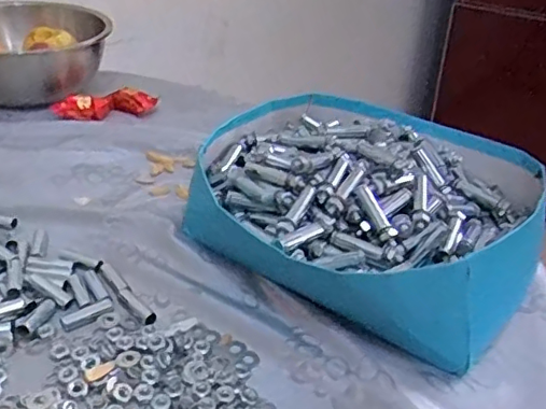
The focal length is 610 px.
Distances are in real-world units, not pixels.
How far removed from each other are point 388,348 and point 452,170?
202 mm

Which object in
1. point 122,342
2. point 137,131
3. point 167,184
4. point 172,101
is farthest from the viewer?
point 172,101

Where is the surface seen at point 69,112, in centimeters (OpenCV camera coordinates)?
(-25.5, -11.5, 77.0)

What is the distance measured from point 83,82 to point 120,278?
1.334ft

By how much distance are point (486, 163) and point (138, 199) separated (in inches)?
13.55

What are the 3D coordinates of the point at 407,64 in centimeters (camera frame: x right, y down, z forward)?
(47.4, -49.5, 214.8)

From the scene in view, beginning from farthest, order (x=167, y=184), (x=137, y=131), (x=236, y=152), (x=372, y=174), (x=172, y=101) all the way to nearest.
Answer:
(x=172, y=101)
(x=137, y=131)
(x=167, y=184)
(x=236, y=152)
(x=372, y=174)

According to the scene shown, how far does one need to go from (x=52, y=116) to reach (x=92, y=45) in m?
0.115

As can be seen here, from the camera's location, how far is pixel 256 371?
43.5 cm

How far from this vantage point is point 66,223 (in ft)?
1.905

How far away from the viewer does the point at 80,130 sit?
750mm

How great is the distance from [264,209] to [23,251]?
8.57 inches

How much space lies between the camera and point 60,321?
0.467m

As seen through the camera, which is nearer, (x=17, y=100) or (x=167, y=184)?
(x=167, y=184)

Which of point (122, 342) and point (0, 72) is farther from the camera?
point (0, 72)

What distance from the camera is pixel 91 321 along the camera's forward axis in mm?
469

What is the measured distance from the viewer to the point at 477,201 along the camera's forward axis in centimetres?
54.0

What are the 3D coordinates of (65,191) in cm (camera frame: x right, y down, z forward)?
(-21.4, -1.4, 63.6)

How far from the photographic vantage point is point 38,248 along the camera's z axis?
53.9cm

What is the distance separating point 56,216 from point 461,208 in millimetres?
374

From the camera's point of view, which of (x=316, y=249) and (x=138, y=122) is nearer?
(x=316, y=249)

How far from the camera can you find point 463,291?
41.4cm

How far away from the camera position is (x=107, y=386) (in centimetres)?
41.3
